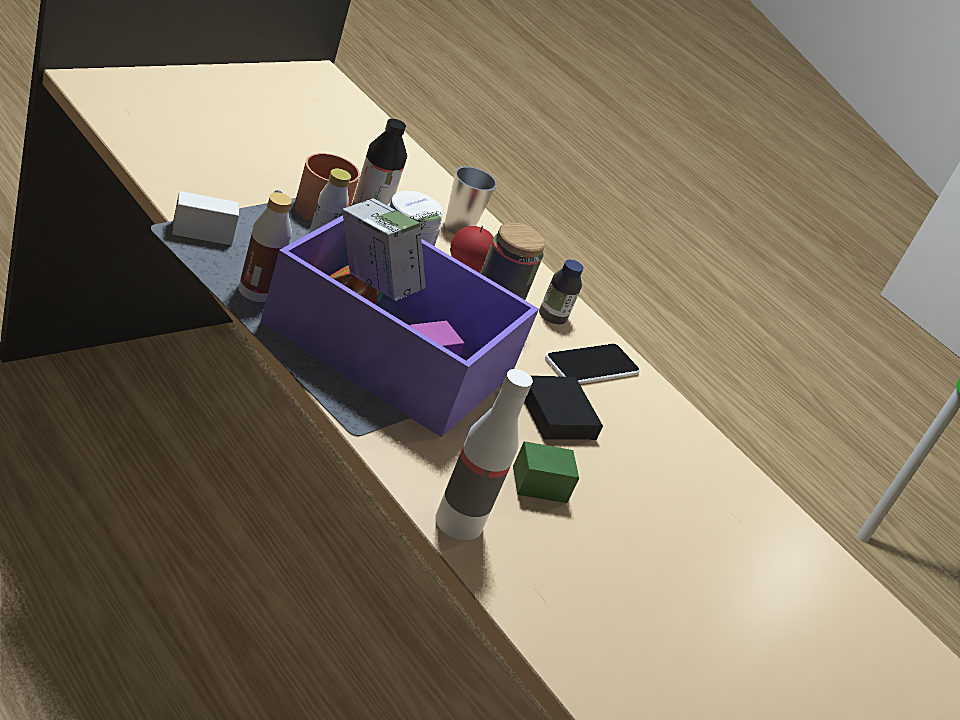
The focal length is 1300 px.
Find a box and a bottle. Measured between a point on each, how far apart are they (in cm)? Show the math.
Box: pixel (545, 472), depth ≈ 162.5 cm
Bottle: pixel (484, 462), depth ≈ 147.7 cm
Gap in the image plane ≈ 8.1 cm
Depth gap = 162.5 - 147.7 = 14.8 cm
Total distance = sqrt(gap in the image plane^2 + depth gap^2) = sqrt(8.1^2 + 14.8^2) = 16.9 cm
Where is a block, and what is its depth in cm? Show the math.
Location: (205, 218)
Edge pixels: (175, 212), (236, 224)
Size in the image = sqrt((236 - 175)^2 + (224 - 212)^2) = 62 px
True size ≈ 8.6 cm
Distance from the camera = focal length * true size / size in the image = 1300 * 8.6 / 62 = 180.3 cm
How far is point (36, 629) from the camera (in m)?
2.016
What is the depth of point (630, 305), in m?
3.346
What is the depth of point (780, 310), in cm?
357.5
